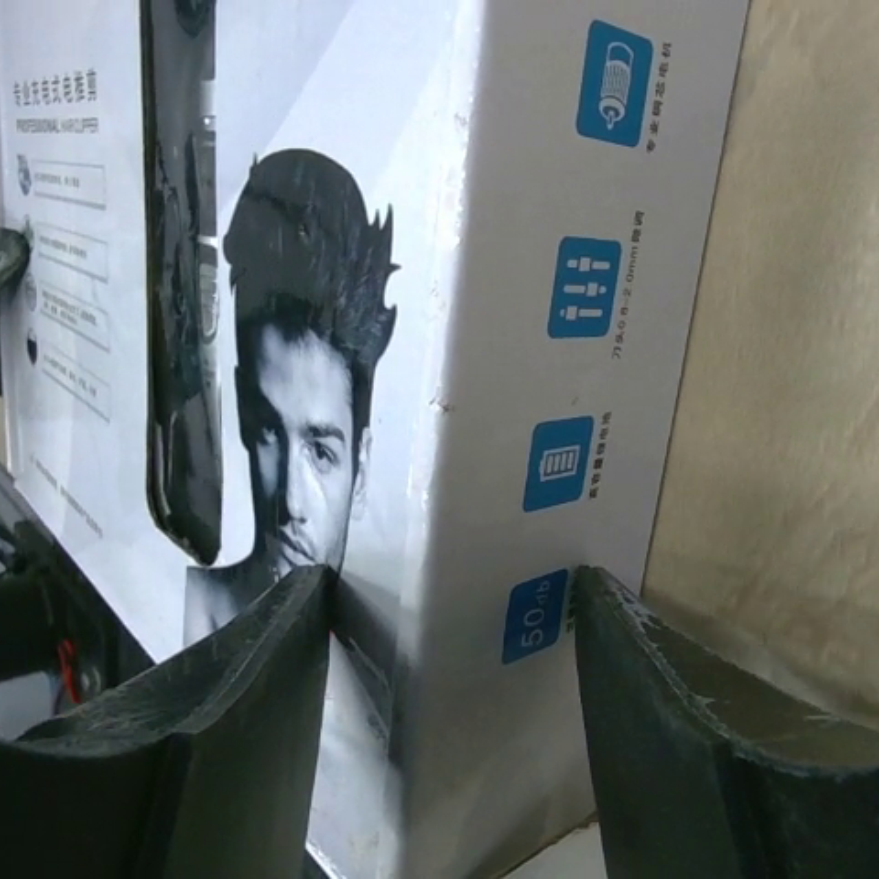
**Question:** How far do the fingertips need to slide left or right to match up with the box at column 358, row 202? Use a full sentence.
**Answer:** The arm's lateral step to align the jaws with the box is 15 mm left.

**Question:** camera to the box distance pls
Use a full sentence.
**Answer:** The box lies at roughly 122 mm from the camera.

